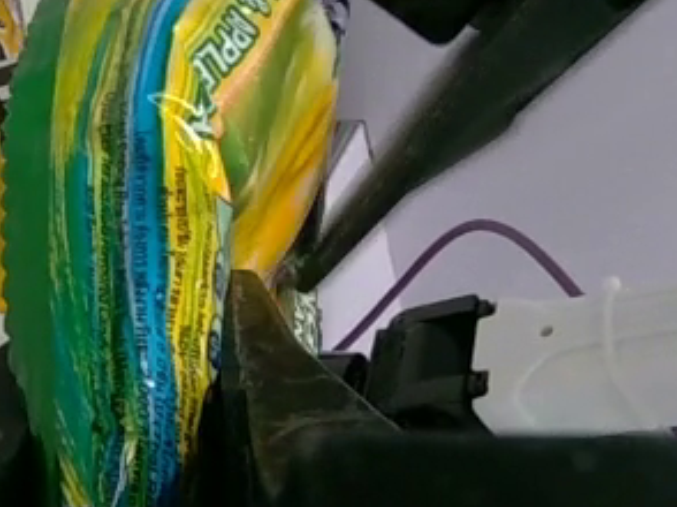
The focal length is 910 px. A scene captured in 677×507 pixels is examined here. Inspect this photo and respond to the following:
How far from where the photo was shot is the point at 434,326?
47.7 cm

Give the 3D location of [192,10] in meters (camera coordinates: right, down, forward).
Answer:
(-0.019, -0.031, 0.114)

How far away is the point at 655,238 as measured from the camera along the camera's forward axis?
29.28 inches

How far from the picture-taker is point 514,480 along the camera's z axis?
0.041 meters

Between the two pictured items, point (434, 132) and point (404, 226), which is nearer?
point (434, 132)

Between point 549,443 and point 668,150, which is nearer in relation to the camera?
point 549,443

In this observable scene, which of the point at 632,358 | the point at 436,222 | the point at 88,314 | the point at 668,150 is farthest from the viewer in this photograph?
the point at 436,222

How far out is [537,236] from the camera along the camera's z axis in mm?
768

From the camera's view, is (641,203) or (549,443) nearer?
(549,443)

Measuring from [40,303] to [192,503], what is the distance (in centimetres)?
2.6

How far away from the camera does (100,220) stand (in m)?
0.095

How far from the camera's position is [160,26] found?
0.110 m

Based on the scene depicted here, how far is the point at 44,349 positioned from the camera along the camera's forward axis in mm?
92

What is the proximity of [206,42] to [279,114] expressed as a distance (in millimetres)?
25

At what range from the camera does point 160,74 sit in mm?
106

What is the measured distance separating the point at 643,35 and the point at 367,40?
192 millimetres

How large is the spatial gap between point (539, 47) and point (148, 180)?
0.095 meters

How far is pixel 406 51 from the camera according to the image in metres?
0.691

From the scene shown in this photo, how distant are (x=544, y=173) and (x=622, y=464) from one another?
2.352ft

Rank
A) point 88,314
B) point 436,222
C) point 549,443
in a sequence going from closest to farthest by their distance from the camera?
point 549,443 < point 88,314 < point 436,222

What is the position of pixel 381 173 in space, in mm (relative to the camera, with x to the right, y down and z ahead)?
(8, -16, 183)

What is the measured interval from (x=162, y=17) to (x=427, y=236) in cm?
69.2

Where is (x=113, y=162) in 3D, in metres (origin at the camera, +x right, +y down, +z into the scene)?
(-0.025, -0.010, 0.098)
